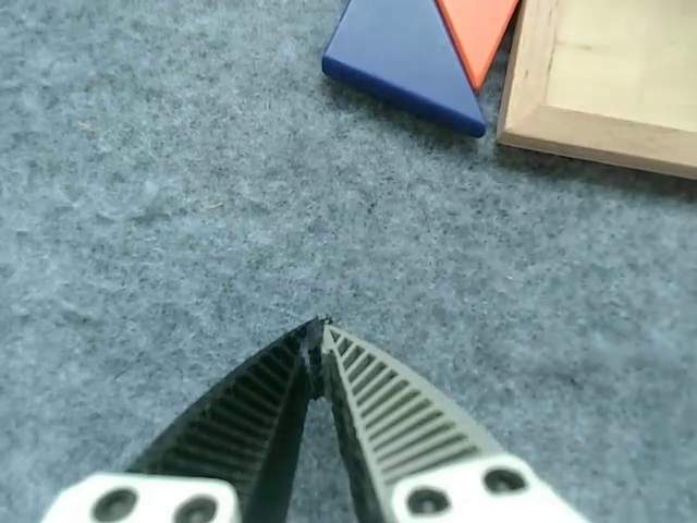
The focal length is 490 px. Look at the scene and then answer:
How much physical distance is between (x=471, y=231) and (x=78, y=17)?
0.127 m

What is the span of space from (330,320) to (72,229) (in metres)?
0.075

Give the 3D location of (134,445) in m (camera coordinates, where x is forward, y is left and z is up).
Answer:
(0.128, 0.055, -0.046)

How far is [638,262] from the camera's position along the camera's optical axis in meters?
0.128

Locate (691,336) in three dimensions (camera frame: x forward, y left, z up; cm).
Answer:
(12.6, -8.8, -1.8)

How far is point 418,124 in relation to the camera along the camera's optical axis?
0.449ft

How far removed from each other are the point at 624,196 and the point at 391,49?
7.4 centimetres

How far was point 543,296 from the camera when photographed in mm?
129

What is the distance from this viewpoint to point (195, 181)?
0.135 meters

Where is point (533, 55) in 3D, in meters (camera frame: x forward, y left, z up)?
(0.133, -0.050, 0.056)

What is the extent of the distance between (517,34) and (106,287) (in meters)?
0.130

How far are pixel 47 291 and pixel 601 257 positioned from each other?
147mm

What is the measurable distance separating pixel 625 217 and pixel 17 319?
16.4cm

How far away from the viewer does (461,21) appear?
13.1 cm

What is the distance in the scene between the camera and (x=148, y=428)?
128mm

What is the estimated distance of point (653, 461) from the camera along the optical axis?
123mm

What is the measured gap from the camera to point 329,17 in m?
0.142

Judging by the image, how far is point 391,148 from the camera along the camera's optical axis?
0.137 m
